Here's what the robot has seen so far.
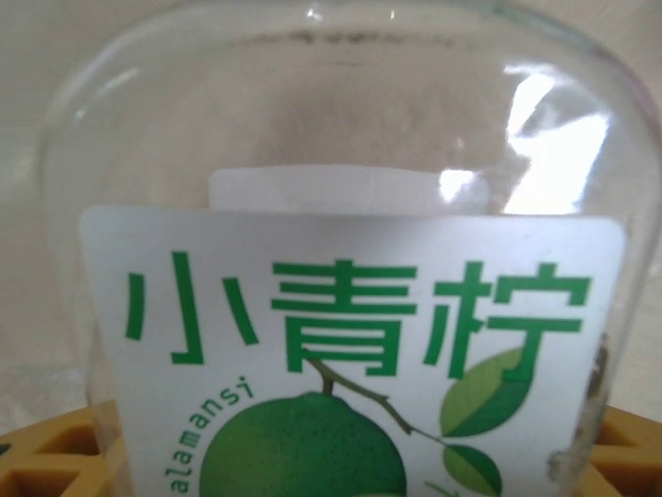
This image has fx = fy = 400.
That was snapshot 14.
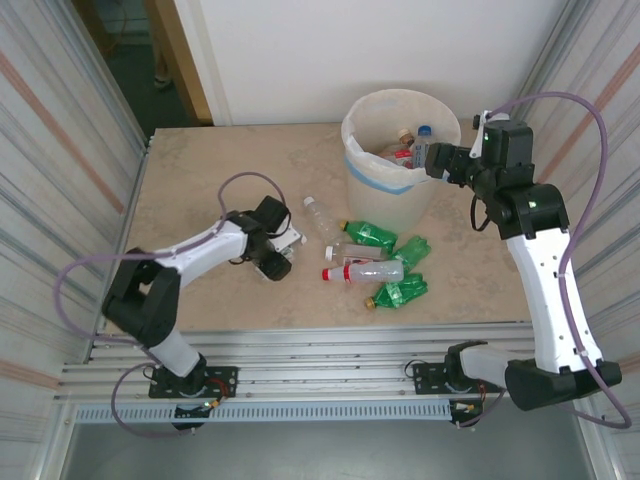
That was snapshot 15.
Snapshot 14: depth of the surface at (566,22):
10.7 cm.
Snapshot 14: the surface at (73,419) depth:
6.9 cm.
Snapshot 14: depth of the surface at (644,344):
12.6 cm.
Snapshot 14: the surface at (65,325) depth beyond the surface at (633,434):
8.2 cm.
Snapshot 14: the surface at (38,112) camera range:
12.6 cm.
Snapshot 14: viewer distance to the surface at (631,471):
5.4 cm.
